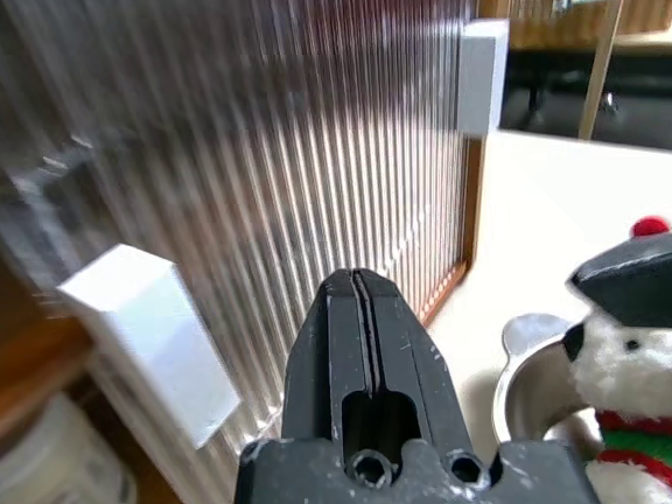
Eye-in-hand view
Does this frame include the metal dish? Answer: Yes.
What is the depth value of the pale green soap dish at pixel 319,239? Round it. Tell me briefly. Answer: I don't see a pale green soap dish.
